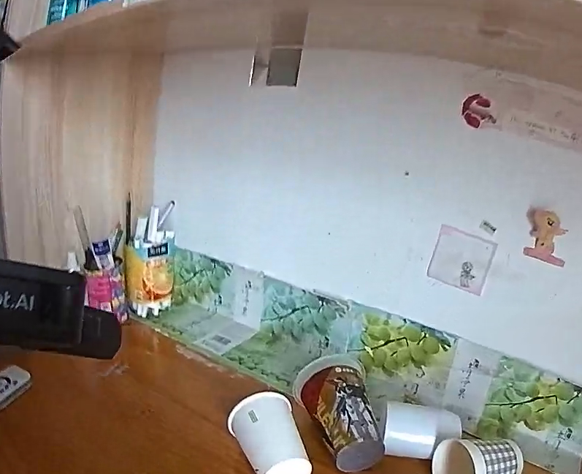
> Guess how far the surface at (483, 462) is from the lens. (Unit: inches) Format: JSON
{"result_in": 15}
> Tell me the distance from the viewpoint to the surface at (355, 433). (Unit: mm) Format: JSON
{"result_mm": 416}
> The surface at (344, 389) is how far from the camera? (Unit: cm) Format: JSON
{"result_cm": 46}
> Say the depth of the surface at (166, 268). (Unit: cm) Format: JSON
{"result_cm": 73}
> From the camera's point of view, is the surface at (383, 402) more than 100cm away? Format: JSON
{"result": false}
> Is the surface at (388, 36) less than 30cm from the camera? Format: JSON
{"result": false}
